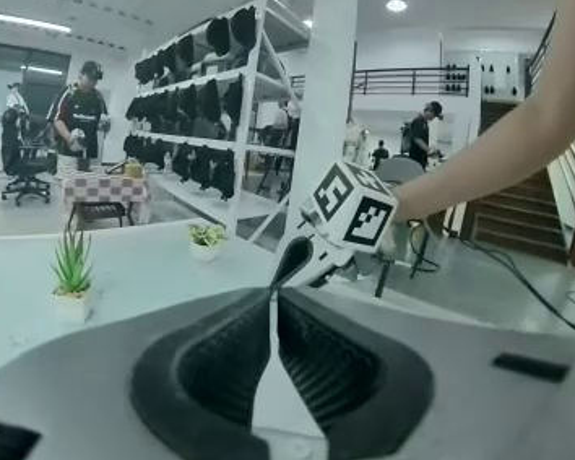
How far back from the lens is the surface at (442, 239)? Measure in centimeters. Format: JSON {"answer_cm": 282.3}
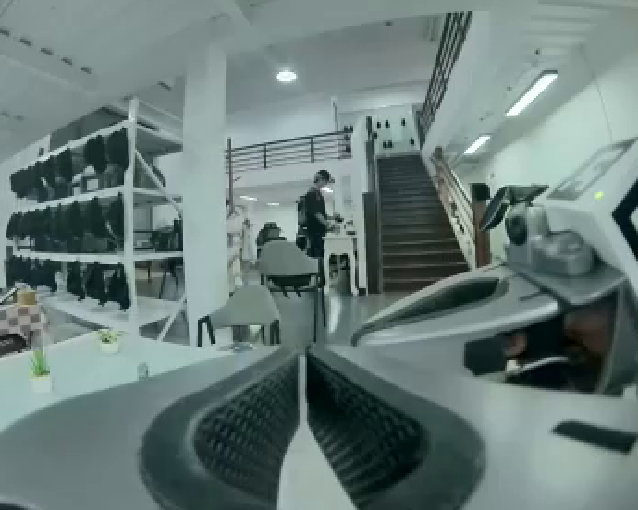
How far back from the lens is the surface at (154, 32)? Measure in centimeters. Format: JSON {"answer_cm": 171.0}
